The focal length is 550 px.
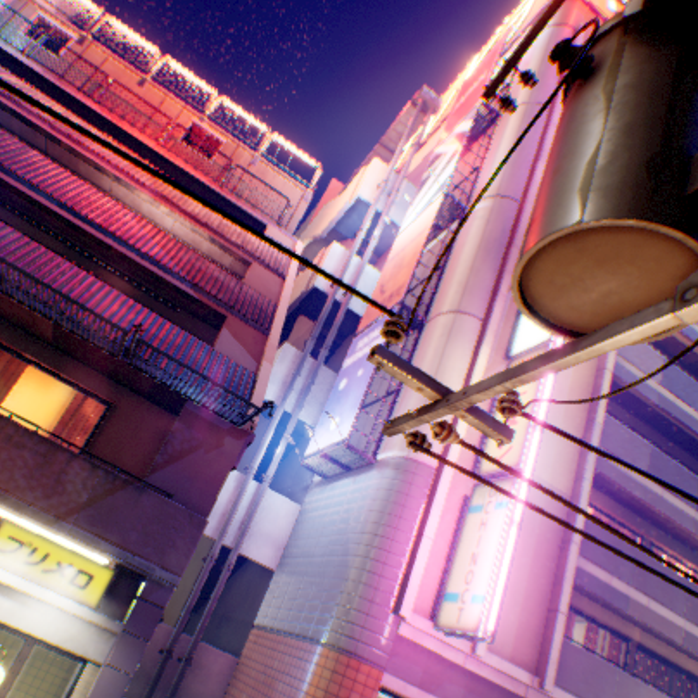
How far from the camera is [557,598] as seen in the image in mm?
13068

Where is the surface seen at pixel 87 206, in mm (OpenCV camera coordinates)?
(-6188, -3292, 12803)

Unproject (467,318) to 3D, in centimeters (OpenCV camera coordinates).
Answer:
(299, -68, 1530)

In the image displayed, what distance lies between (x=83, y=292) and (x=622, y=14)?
31.2ft

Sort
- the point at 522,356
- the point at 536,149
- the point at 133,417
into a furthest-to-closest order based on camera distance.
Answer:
the point at 536,149 > the point at 522,356 > the point at 133,417

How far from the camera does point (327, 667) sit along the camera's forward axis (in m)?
10.4

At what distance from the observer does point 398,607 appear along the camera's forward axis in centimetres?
1101

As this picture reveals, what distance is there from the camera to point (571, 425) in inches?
618

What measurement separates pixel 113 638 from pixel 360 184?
1866 centimetres

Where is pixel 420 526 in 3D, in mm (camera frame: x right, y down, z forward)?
(1531, 3958, 12096)

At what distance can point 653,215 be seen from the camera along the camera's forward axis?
2.42m

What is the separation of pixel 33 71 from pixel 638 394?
2094cm

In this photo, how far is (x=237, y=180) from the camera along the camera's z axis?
21.0 meters

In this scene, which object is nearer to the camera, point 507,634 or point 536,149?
point 507,634

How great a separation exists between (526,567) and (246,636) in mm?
7587

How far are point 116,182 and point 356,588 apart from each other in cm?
1250

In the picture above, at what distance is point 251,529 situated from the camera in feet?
50.1

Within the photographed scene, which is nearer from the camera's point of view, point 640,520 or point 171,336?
point 171,336

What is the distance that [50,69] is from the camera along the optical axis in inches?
704

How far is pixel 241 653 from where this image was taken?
1386cm

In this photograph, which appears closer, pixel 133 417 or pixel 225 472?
pixel 225 472

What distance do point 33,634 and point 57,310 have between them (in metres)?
5.54

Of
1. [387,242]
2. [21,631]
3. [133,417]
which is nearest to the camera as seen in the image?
[21,631]
